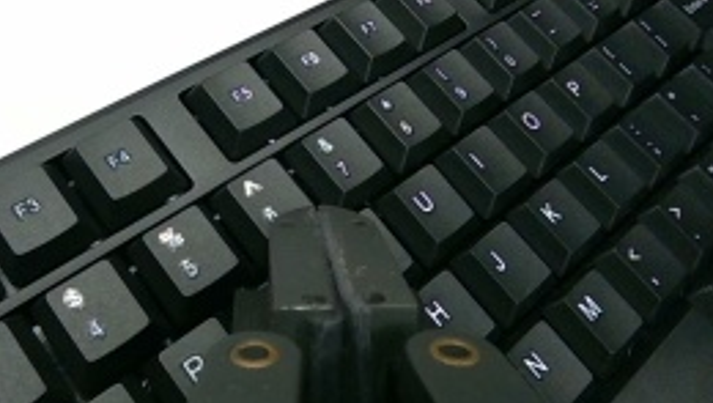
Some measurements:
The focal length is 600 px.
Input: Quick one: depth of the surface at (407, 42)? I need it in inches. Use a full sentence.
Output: The camera is separated from the surface at (407, 42) by 5.7 inches.
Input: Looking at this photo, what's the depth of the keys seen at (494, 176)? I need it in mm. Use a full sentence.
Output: The keys seen at (494, 176) appears at a camera distance of 134 millimeters.
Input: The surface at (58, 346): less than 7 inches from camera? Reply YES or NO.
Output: YES
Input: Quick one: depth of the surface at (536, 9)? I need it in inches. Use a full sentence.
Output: The z-distance from the camera to the surface at (536, 9) is 6.5 inches.
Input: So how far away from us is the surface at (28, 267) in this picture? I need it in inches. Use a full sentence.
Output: From where the picture was taken, the surface at (28, 267) is about 3.7 inches away.
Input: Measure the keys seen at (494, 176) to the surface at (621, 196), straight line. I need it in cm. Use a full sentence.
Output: The real-world distance between the keys seen at (494, 176) and the surface at (621, 196) is approximately 3.1 centimeters.
